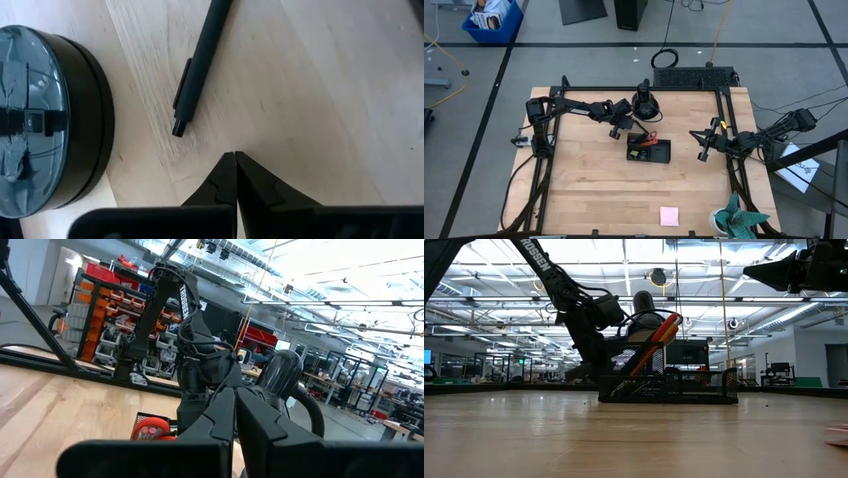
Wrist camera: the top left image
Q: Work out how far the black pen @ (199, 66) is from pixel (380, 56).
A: 0.069m
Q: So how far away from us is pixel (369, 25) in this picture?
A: 0.076m
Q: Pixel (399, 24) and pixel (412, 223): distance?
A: 0.070m
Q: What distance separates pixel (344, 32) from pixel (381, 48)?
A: 0.014m
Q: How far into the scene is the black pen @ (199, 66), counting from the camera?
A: 0.096m
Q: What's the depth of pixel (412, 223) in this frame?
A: 0.036m
